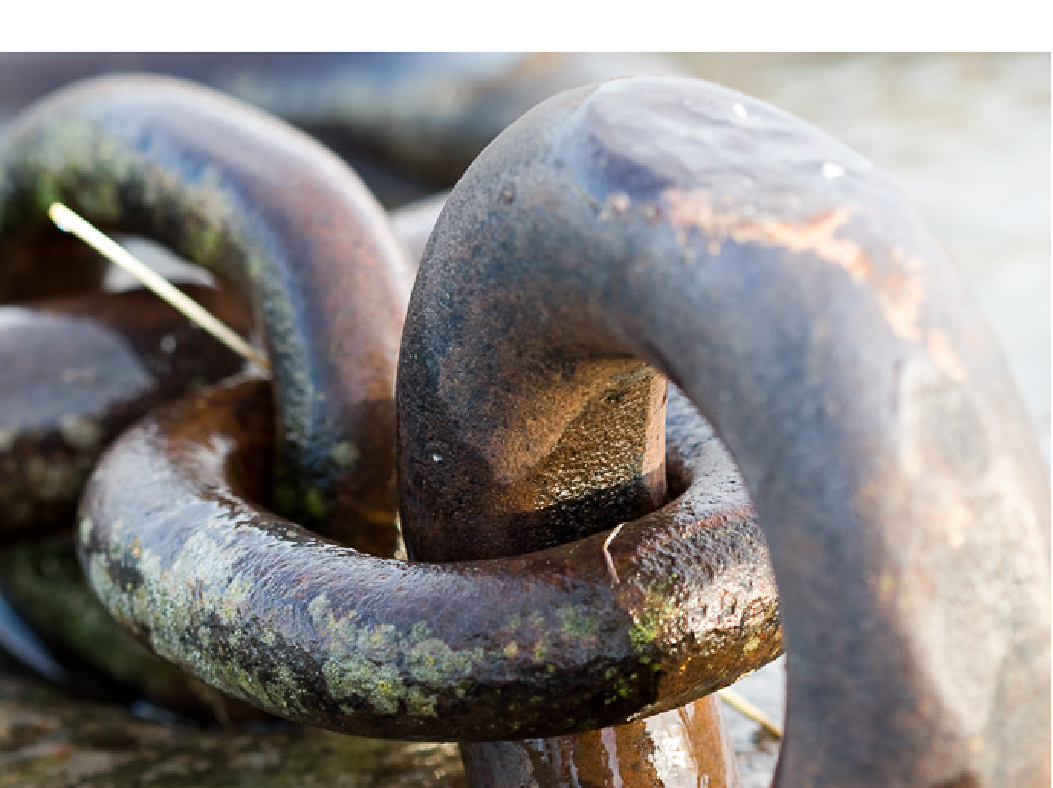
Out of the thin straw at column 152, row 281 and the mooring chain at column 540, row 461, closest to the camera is the mooring chain.
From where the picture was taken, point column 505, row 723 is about 14 inches away.
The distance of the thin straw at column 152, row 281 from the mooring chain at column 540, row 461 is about 6 inches.
